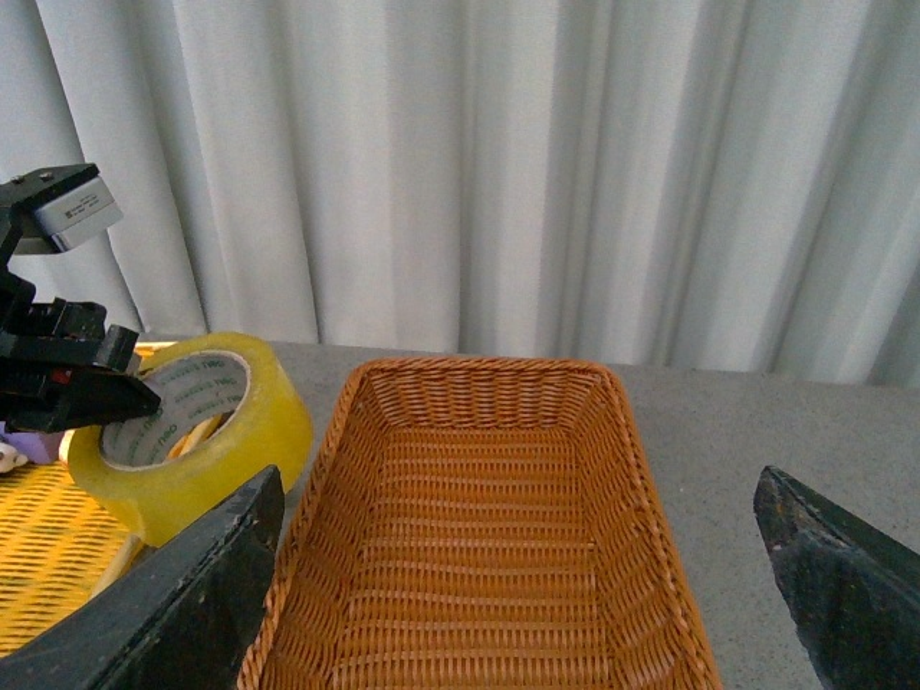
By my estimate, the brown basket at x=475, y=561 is 411 millimeters from the camera.
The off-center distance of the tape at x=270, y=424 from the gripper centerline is 115 millimeters left.
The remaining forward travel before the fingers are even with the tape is 182 millimeters.
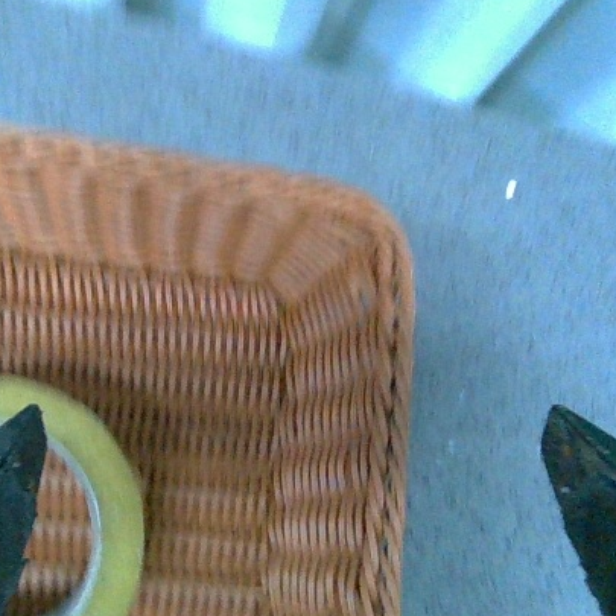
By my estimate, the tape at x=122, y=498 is 211 millimeters from the camera.
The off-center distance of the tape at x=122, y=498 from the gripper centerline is 46 millimeters left.
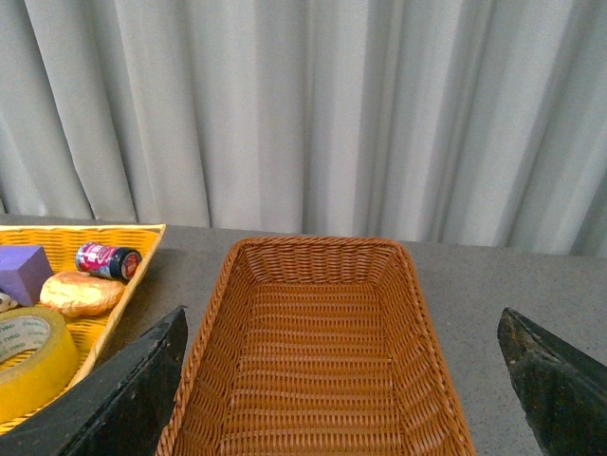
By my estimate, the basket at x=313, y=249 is 537 millimeters from the camera.
